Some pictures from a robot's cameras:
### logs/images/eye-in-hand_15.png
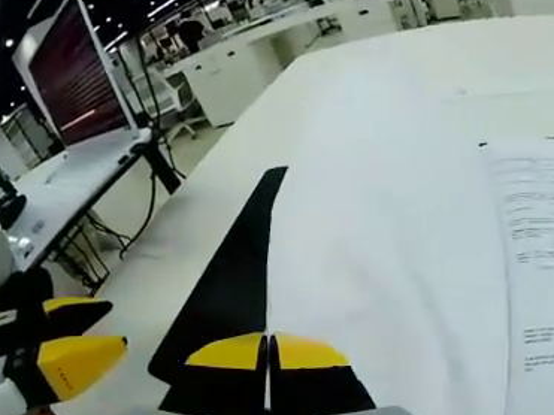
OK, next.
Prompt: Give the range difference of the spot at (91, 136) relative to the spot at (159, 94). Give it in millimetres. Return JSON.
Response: {"result_mm": -2442}

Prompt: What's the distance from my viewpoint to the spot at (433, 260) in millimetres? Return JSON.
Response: {"result_mm": 228}

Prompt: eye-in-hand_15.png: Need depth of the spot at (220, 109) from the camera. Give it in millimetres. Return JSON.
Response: {"result_mm": 2715}

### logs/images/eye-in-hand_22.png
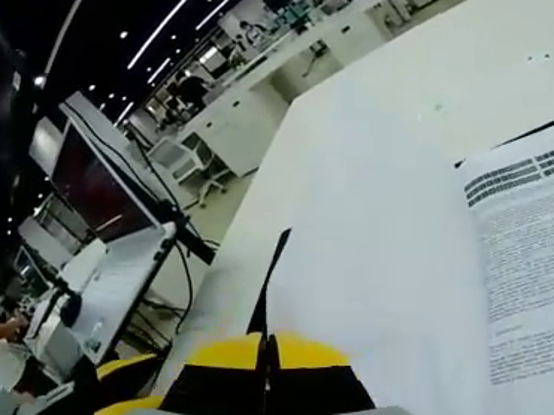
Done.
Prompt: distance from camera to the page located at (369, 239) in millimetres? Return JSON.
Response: {"result_mm": 370}

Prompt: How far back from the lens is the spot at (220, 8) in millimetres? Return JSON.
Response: {"result_mm": 5115}

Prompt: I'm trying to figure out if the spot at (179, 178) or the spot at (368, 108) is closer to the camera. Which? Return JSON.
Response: {"result": "spot at (368, 108)"}

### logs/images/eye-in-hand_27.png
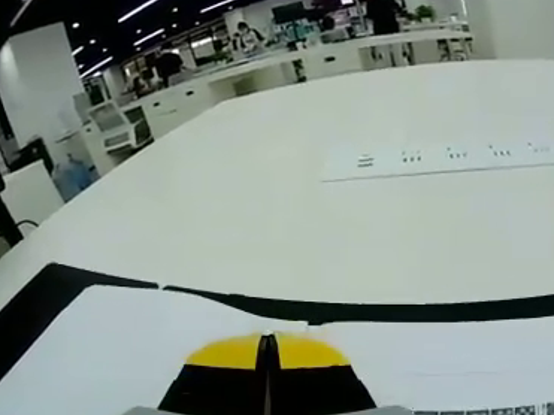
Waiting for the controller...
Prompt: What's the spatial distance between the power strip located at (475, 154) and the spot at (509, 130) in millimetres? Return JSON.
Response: {"result_mm": 78}

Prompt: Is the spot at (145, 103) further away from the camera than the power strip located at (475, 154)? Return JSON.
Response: {"result": true}

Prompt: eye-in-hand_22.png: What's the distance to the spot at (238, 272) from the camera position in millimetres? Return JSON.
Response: {"result_mm": 529}

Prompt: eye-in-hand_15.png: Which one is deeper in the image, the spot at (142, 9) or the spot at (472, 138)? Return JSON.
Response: {"result": "spot at (142, 9)"}

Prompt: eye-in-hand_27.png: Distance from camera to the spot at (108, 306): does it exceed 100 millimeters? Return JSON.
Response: {"result": true}

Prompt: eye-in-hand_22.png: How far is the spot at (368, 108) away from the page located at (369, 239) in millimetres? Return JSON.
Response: {"result_mm": 384}

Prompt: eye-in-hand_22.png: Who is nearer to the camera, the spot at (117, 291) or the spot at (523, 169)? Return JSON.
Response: {"result": "spot at (523, 169)"}

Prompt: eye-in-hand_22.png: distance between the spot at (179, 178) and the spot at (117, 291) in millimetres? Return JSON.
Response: {"result_mm": 2959}

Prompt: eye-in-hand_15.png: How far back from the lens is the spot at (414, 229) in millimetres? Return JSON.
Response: {"result_mm": 263}

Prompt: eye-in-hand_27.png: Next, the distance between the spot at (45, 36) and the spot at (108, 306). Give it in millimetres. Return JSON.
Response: {"result_mm": 5056}

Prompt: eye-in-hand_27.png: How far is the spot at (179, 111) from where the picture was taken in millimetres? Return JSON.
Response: {"result_mm": 2376}

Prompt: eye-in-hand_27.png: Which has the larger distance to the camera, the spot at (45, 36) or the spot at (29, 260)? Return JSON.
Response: {"result": "spot at (45, 36)"}

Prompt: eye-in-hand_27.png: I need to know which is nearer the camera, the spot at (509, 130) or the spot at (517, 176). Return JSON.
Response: {"result": "spot at (517, 176)"}

